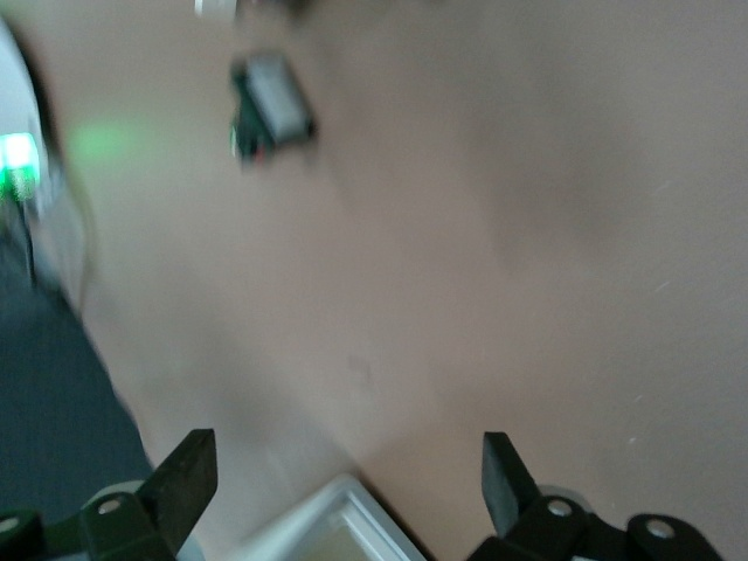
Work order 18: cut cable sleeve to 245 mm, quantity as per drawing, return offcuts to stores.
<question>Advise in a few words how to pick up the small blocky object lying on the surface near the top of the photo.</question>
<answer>Grip gently across its narrow sides.</answer>
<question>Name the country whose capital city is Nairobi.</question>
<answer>Kenya</answer>
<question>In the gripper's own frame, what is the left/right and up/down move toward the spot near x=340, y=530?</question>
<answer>1.9cm to the left, 14.5cm down</answer>
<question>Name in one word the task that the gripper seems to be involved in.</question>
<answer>Manipulation</answer>
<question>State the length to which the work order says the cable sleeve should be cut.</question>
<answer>The cable sleeve should be cut to 245 mm.</answer>
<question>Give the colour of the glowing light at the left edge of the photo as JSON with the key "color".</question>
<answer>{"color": "green"}</answer>
